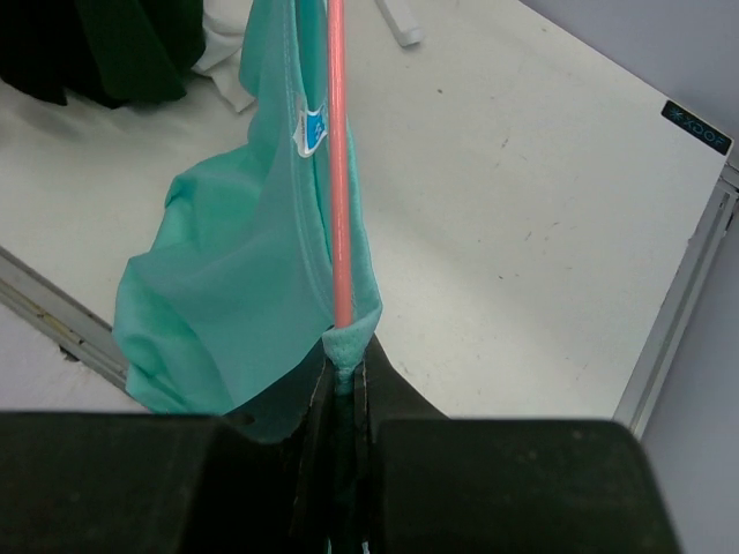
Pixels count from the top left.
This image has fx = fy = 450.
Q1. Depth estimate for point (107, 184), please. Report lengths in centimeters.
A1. Somewhere near 51.6cm.

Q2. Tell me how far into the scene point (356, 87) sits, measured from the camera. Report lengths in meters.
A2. Around 0.594m.

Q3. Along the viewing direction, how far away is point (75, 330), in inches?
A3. It's 18.5in away.

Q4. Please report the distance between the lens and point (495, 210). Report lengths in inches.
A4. 22.5in, roughly.

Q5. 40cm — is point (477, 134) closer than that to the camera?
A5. No.

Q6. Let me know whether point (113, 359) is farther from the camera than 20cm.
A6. Yes.

